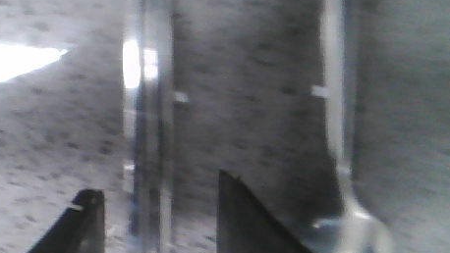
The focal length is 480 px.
left or right to line up w/ the spoon at pixel (340, 64)?
Going by the photo, right.
Before grasping the paired chopsticks at pixel (146, 64), what lateral and vertical alignment move is needed? Roughly is fine.
Correction is 1 cm left and 3 cm up.
In the wrist-mounted camera's picture, how far above or below the tool's aim does the spoon at pixel (340, 64) appear? Roughly is fine.
3 cm up relative to the gripper axis.
What's the forward offset of the paired chopsticks at pixel (146, 64) from the fingertips along the tool axis? Roughly is fine.
3 cm forward.
How far must the end effector move forward until its tips are level with the spoon at pixel (340, 64)? Roughly is fine.
About 3 cm along the axis.
